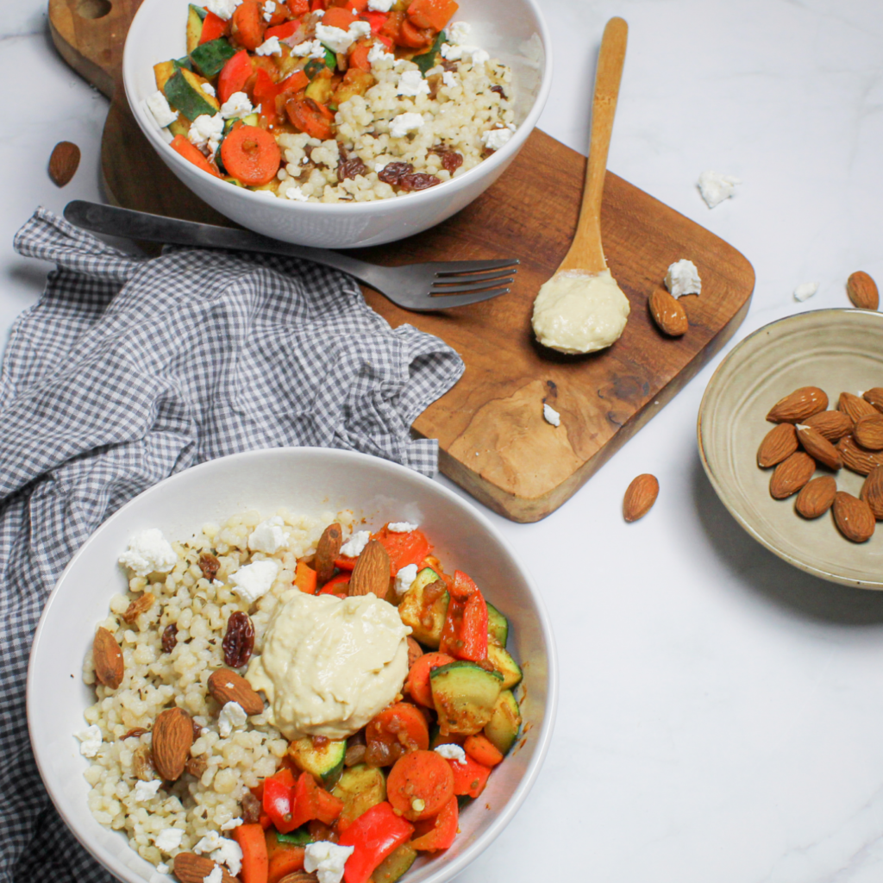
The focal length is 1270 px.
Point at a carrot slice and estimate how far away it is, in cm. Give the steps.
Pixel: (420, 785)
Endpoints: (401, 812), (441, 757)
Span in the image = √((441 - 401)² + (812 - 757)²) = 68 px
Real span ≈ 2.3 cm
Distance from the camera = focal length · real span / span in the image = 1270 · 2.3 / 68 = 43.0 cm
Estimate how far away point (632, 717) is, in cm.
50.6
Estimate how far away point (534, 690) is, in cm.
44.3
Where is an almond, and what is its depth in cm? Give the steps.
Pixel: (172, 742)
Endpoints: (168, 779), (176, 708)
Span in the image = √((176 - 168)² + (779 - 708)²) = 71 px
Real span ≈ 2.4 cm
Distance from the camera = focal length · real span / span in the image = 1270 · 2.4 / 71 = 42.9 cm
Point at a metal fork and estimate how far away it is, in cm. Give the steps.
Pixel: (386, 281)
Endpoints: (65, 210), (506, 291)
Span in the image = √((506 - 65)² + (291 - 210)²) = 448 px
Real span ≈ 18.9 cm
Distance from the camera = focal length · real span / span in the image = 1270 · 18.9 / 448 = 53.6 cm
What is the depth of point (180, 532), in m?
0.472
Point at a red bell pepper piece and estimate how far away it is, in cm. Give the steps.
Pixel: (466, 621)
Endpoints: (461, 571), (466, 659)
Span in the image = √((466 - 461)² + (659 - 571)²) = 88 px
Real span ≈ 3.1 cm
Distance from the camera = focal length · real span / span in the image = 1270 · 3.1 / 88 = 44.7 cm
